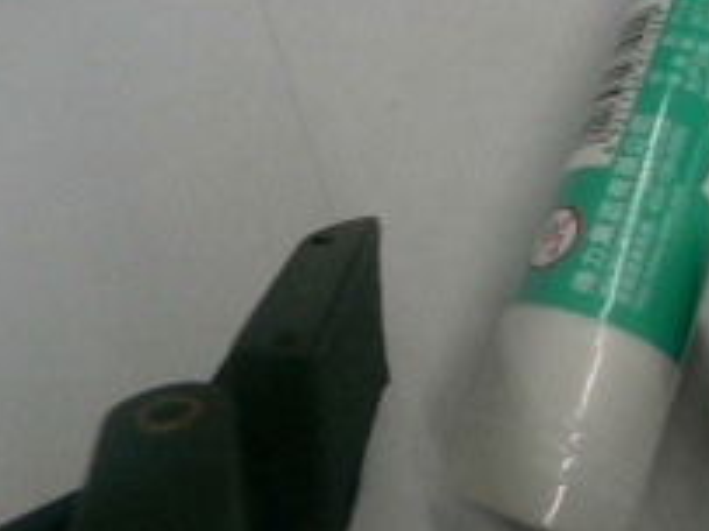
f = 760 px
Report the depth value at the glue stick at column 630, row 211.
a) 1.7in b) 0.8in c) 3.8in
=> c
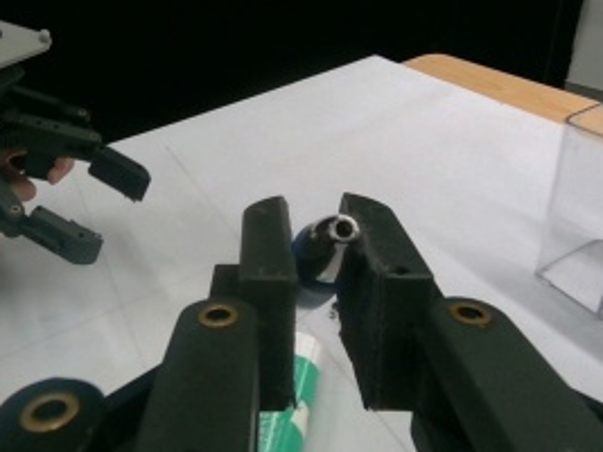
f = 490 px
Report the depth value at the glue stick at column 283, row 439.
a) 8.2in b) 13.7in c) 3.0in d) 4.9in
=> a
